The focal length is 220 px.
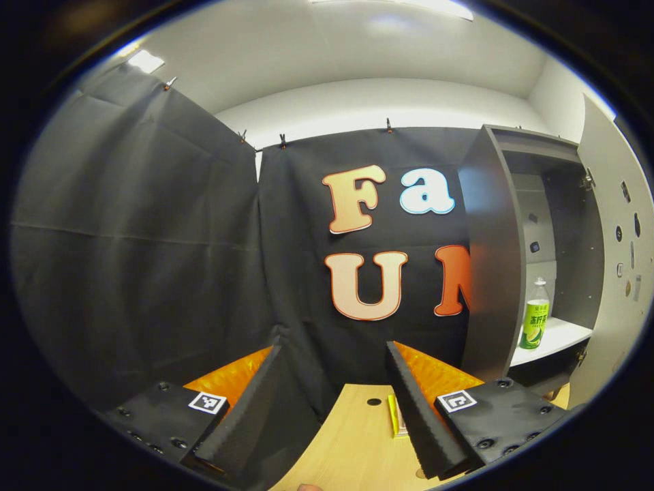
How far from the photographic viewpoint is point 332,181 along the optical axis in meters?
0.93

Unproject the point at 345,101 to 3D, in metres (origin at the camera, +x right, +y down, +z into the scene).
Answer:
(0.120, -1.187, 1.263)

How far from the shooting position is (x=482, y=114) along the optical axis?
1.07m

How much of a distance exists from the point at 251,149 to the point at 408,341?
1234 millimetres

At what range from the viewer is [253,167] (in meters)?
0.99

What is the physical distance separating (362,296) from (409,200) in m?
0.47

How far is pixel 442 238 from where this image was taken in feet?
2.47

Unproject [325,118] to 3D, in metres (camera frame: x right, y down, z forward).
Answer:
(-0.019, -0.970, 1.246)

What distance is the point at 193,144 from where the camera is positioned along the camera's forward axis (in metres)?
0.55

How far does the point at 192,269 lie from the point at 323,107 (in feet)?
4.88

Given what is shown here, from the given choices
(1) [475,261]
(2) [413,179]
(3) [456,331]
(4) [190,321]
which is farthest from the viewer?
(2) [413,179]

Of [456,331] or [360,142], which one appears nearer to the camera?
[456,331]

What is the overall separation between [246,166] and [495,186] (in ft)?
3.22

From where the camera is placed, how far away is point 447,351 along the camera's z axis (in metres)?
0.66

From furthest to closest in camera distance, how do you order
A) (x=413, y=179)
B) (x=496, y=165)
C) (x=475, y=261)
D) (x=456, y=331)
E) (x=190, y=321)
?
(x=413, y=179), (x=456, y=331), (x=475, y=261), (x=190, y=321), (x=496, y=165)

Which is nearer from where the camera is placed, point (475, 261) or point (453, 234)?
point (475, 261)

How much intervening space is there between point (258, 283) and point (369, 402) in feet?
2.26

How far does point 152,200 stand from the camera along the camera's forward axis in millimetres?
406

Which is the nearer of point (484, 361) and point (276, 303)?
point (484, 361)

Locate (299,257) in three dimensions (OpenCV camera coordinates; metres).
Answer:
(-0.118, 0.057, 0.921)

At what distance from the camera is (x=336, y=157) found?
3.130 ft

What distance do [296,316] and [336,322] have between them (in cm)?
16.8

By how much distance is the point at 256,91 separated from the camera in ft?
4.97
